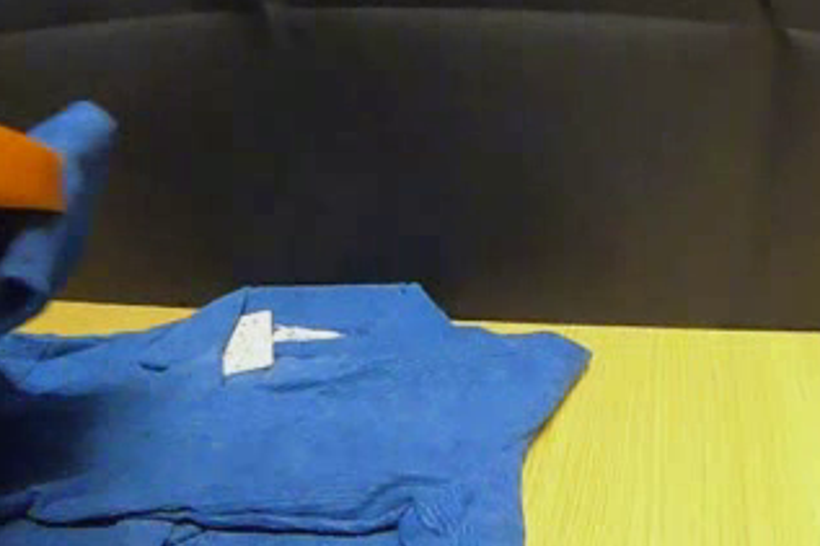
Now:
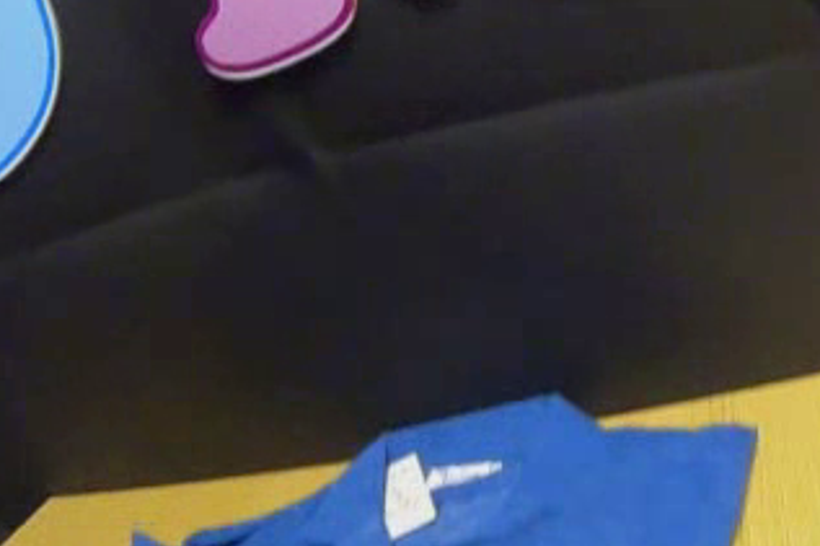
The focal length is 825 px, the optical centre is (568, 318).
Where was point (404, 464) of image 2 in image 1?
[257, 317]
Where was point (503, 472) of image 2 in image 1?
[345, 340]
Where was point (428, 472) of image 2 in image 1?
[276, 327]
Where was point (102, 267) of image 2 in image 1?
[42, 73]
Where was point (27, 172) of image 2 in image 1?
out of view
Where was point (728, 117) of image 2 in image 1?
[641, 60]
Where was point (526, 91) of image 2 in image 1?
out of view
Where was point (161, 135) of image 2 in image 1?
out of view
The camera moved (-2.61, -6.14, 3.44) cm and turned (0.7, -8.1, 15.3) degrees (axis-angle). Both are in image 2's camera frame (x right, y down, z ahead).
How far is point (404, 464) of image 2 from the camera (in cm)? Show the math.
Same point in image 1: (257, 317)
Lens distortion: too large to triangulate
Depth: about 55.8 cm
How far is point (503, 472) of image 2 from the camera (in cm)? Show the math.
Same point in image 1: (345, 340)
Lens distortion: too large to triangulate
Depth: about 52.0 cm
